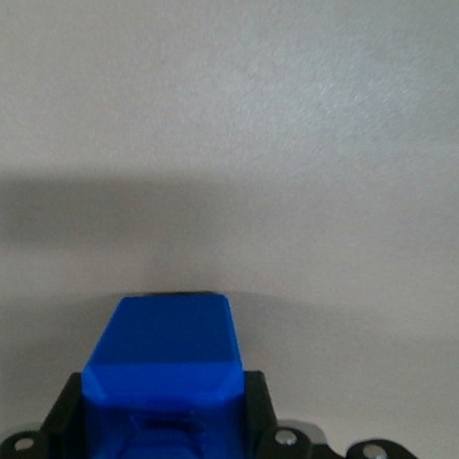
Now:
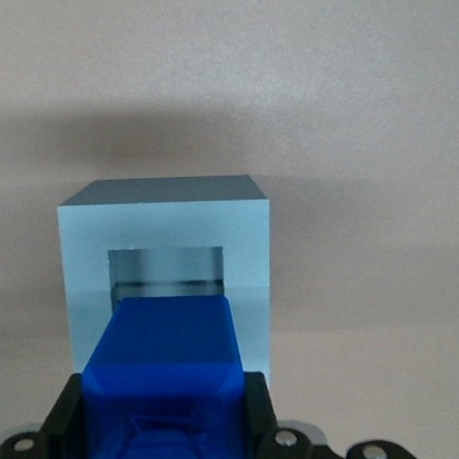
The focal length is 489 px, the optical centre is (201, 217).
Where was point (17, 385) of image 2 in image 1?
[431, 221]
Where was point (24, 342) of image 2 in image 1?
[456, 152]
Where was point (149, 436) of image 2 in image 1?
moved
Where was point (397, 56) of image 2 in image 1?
out of view
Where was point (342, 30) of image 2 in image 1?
out of view
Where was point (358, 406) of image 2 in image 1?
out of view
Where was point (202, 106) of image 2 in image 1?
out of view
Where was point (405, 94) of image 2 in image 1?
out of view
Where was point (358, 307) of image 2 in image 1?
out of view
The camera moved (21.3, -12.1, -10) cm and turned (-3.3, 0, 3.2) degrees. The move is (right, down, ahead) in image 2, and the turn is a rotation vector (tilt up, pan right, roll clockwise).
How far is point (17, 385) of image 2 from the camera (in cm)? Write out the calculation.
In image 1: (431, 221)
Lens distortion: small
Corrected for the turn = (431, 221) rotated by (3.3, 0, -3.2) degrees = (431, 180)
Shift in x = 431 - 17 = 414 px
Pixels from centre = 431 - 201 = 230 px
Depth = (focal length · move right - pixels from centre · move ahead) / shift = (489 · 21.3 - 230 · (-10)) / 414 = (10415.7 - (-2300)) / 414 = 12715.7 / 414 = 30.7 cm
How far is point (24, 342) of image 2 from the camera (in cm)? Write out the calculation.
In image 1: (456, 152)
Lens distortion: small
Corrected for the turn = (456, 152) rotated by (3.3, 0, -3.2) degrees = (454, 109)
Shift in x = 454 - 24 = 430 px
Pixels from centre = 454 - 201 = 253 px
Depth = (focal length · move right - pixels from centre · move ahead) / shift = (489 · 21.3 - 253 · (-10)) / 430 = (10415.7 - (-2530)) / 430 = 12945.7 / 430 = 30.1 cm
